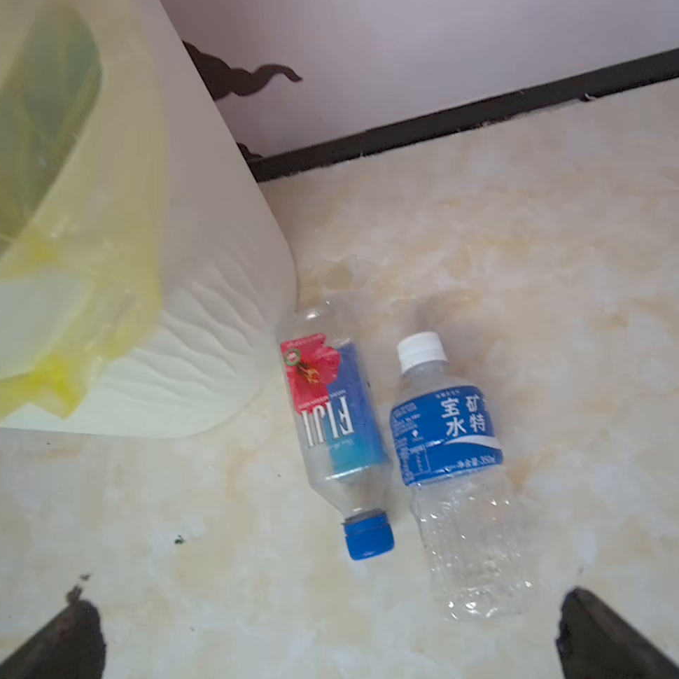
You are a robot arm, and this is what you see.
Q1. How far must the arm move sideways so the gripper is aligned with the blue cap at pixel [369, 536]? Roughly is fine.
A1. right: 28 mm

Q2. Determine the left-right offset of the bin at pixel [200, 316] from the fingertips. Roughly is fine.
A2. left: 68 mm

Q3. Ignoring left-right and up-down, how far ahead of the fingers along the approach axis is the bin at pixel [200, 316]? Roughly is fine.
A3. 178 mm

Q4. How far forward, along the gripper's axis, is the blue cap at pixel [369, 536] from the tips of the jaws? Roughly is fine.
A4. 154 mm

Q5. Does the white cap at pixel [422, 351] appear on the left or right relative to the tool tip?
A5. right

